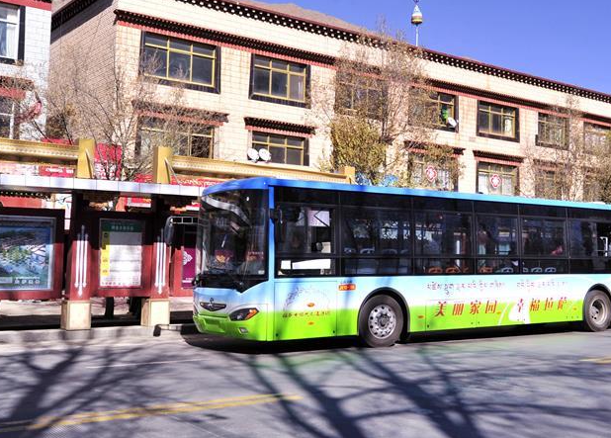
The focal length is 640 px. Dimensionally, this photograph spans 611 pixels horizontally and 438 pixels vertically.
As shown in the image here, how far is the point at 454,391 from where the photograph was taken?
807 cm

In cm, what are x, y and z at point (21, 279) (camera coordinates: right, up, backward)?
(-602, -128, -1345)

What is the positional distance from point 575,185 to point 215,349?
2787 cm

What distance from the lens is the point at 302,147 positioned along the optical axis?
30.9 m

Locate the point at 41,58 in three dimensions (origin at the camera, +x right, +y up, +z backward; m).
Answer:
(-10.14, 6.12, -24.78)

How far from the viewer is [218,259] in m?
11.9

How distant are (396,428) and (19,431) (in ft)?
11.9

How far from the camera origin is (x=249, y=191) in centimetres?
1142

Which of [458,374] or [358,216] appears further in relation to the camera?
[358,216]

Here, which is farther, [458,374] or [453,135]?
[453,135]

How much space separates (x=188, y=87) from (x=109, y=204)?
7.03 m

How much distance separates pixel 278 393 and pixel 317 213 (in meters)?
4.48

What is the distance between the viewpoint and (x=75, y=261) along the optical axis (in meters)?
13.7

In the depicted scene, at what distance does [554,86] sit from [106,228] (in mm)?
34539

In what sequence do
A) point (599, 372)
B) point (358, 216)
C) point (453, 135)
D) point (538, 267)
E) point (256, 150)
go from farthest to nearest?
point (453, 135) → point (256, 150) → point (538, 267) → point (358, 216) → point (599, 372)

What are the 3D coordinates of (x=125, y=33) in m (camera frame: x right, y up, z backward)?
(-7.45, 7.65, -26.76)

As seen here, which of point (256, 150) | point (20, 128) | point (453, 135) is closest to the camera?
point (20, 128)

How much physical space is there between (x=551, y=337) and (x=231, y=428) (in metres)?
10.5

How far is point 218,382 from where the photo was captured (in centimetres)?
860

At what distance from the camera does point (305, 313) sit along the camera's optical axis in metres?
11.3

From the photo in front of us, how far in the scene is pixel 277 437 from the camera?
5.88 m

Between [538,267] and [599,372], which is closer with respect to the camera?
[599,372]

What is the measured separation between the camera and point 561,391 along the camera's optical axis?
8.12 metres
